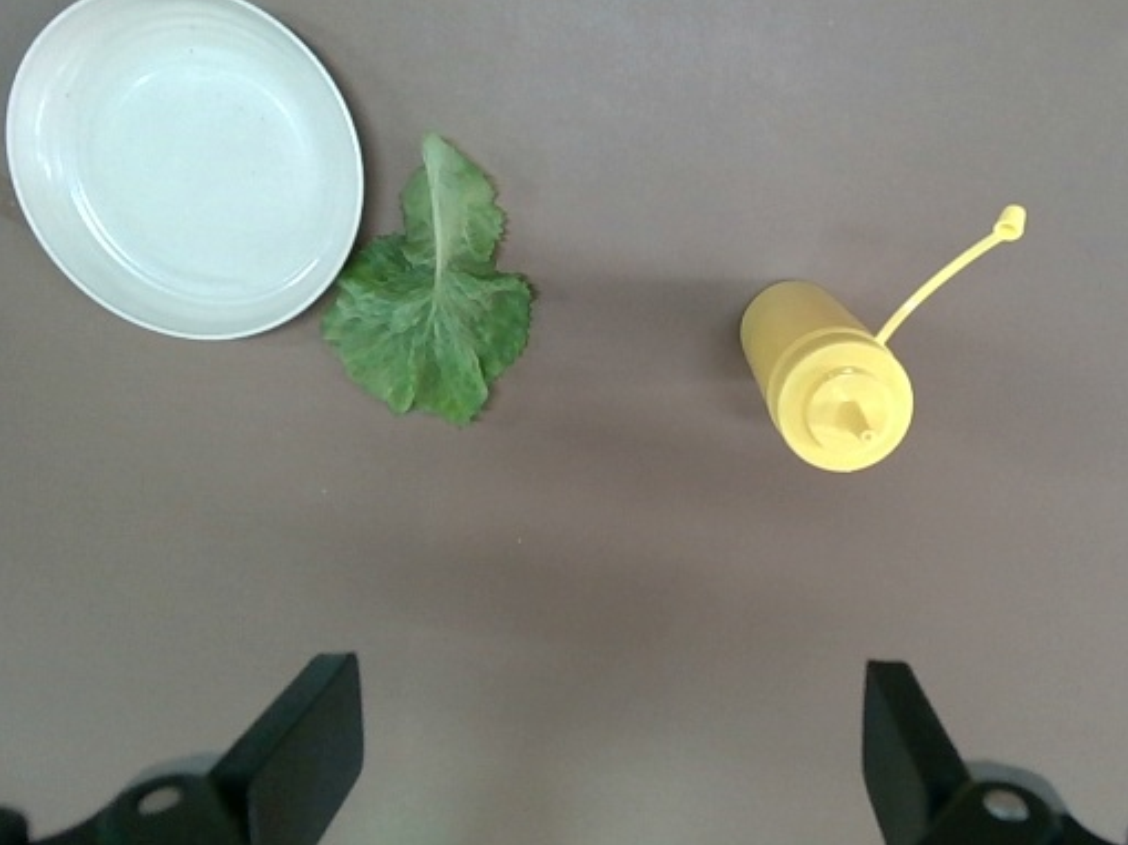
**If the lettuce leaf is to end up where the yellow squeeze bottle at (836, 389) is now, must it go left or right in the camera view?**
right

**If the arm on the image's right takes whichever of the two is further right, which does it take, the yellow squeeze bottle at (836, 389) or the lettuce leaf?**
the yellow squeeze bottle

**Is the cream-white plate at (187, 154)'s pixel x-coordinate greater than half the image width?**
no

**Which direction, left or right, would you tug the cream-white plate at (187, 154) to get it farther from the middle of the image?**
left

